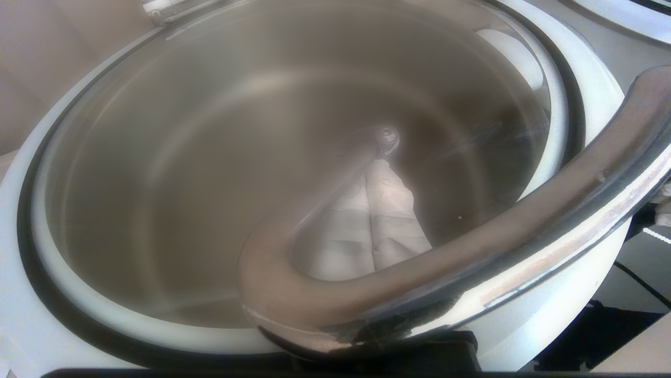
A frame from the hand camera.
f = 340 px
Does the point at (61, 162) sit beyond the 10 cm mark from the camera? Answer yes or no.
yes
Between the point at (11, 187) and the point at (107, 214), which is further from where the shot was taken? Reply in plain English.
My answer is the point at (107, 214).
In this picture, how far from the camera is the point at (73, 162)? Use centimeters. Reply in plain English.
It's roughly 21.9 cm from the lens.
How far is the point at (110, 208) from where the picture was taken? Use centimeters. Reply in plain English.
Roughly 23.5 cm from the viewpoint.
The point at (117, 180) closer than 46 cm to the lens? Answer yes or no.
yes
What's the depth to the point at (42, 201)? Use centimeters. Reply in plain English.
Maybe 18.8 cm.
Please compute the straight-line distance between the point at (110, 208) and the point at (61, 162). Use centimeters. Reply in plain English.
It comes to 4.1 cm.
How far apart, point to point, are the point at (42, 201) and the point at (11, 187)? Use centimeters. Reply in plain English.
Best guess: 1.8 cm.
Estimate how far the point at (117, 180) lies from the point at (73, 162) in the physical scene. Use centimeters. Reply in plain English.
Close to 3.2 cm.
